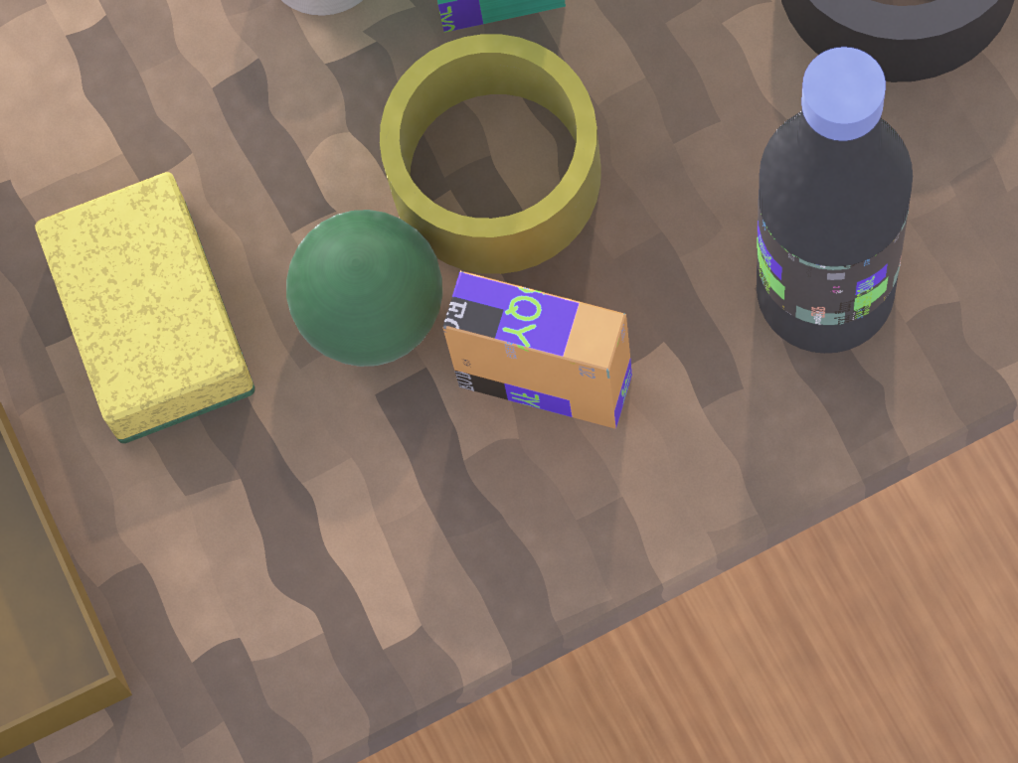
How far away does the ball near (364, 287) sit from the point where this was shot? Round it. Spell it out. -> one hundred thirty-four centimetres
How far away does the sponge near (144, 308) sit from the point where this was shot? Round it. Spell it out. -> one hundred thirty-seven centimetres
How far away does the spot at pixel (8, 456) sit from the point where this was shot? Round it. Spell it out. -> one hundred thirty-nine centimetres
How far away does the spot at pixel (766, 278) sit from the point where this was shot? Round it. Spell it out. -> one hundred thirty-four centimetres
How far away does the bottle near (832, 209) sit from the point where this was shot? Round it. Spell it out. -> one hundred twenty-three centimetres
How far away does the spot at pixel (783, 304) sit from the point where this was shot? Round it. Spell it out. -> one hundred thirty-four centimetres
which is nearer, the spot at pixel (380, 334) or the spot at pixel (889, 501) -> the spot at pixel (380, 334)
